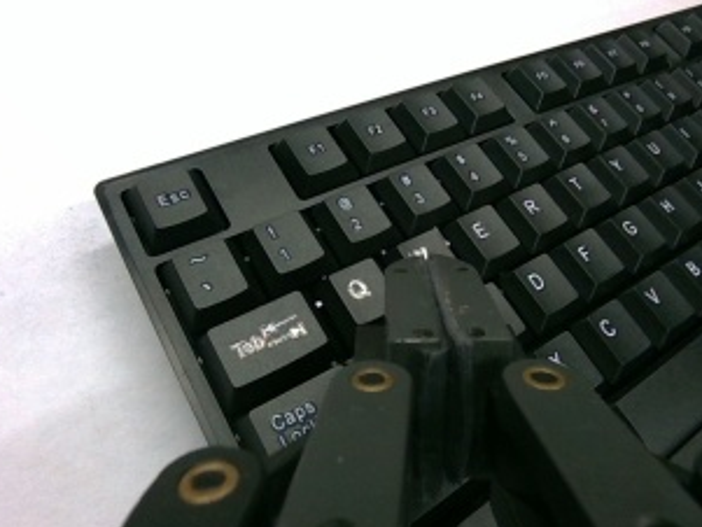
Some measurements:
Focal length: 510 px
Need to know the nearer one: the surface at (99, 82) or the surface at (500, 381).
The surface at (500, 381).
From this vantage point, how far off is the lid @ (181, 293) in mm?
I don't see any lid in this image.
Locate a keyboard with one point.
(612, 201)
